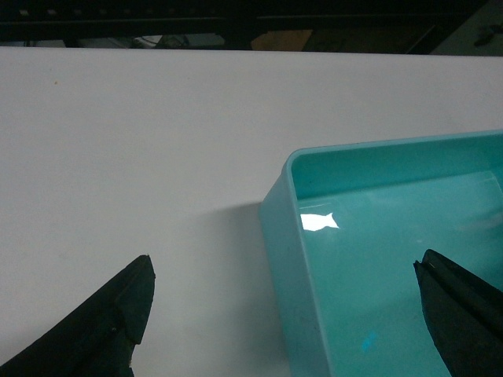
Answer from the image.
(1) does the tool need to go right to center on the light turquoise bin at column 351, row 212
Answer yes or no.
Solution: yes
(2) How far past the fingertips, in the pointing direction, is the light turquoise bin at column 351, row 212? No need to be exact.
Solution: 19 cm
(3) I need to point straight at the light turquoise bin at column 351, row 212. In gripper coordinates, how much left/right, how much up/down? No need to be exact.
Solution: 8 cm right / 10 cm down
